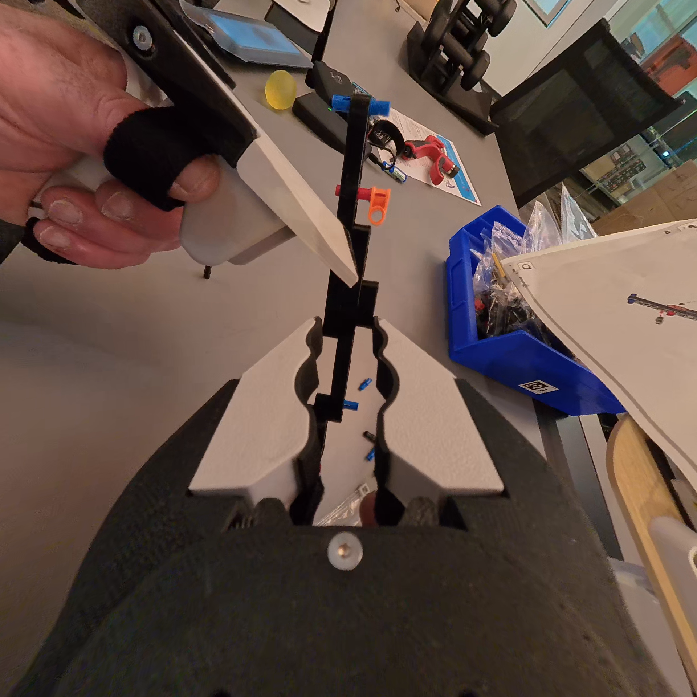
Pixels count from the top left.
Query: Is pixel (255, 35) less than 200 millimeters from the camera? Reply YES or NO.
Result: NO
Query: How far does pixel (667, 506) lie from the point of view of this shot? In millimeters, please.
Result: 157 millimeters or so.
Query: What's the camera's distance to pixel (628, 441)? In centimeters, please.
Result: 17.1 centimeters.
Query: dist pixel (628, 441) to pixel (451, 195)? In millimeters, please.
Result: roughly 583 millimeters
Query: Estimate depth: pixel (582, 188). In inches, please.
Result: Close to 167.1 inches.
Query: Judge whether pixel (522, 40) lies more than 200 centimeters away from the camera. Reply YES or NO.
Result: YES
